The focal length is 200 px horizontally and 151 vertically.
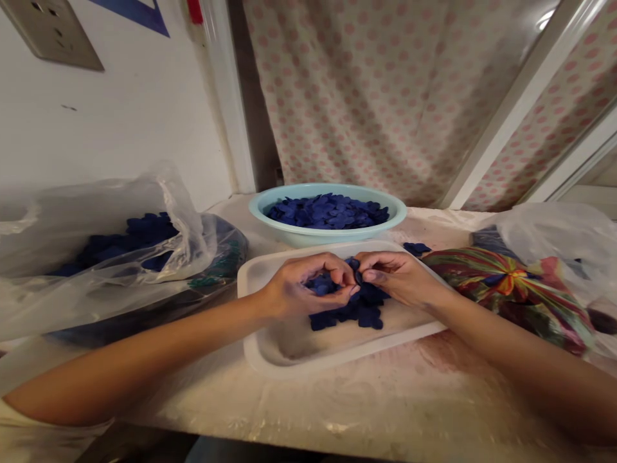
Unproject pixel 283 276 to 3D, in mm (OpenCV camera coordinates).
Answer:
(-23, 55, 188)

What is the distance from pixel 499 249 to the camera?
39.1cm

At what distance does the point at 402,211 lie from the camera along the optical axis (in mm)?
421

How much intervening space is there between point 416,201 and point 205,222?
831mm

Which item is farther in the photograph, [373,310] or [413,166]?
[413,166]

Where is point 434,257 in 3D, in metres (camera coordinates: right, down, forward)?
(0.230, 0.063, 0.353)

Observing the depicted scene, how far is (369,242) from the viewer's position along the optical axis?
0.378 m

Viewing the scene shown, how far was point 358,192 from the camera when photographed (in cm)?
54.3

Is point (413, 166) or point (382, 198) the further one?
point (413, 166)

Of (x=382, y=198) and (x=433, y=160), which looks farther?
(x=433, y=160)

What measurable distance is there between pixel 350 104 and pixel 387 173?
33.3 cm

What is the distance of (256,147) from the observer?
90.2 cm

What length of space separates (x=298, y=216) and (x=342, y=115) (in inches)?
20.94

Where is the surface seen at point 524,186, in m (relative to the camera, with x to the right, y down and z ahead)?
(0.854, -0.235, 0.739)

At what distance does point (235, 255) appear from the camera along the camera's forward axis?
13.27 inches

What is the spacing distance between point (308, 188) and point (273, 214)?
0.445 ft

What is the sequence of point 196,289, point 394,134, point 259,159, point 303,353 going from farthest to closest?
point 259,159 → point 394,134 → point 196,289 → point 303,353

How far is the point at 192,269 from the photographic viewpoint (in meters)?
0.280

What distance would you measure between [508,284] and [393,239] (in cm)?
25.6

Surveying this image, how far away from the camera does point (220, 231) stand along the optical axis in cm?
39.2

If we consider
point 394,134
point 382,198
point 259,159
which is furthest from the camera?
point 259,159

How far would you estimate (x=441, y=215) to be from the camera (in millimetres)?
663

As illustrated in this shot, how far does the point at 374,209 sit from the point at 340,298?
0.402 metres
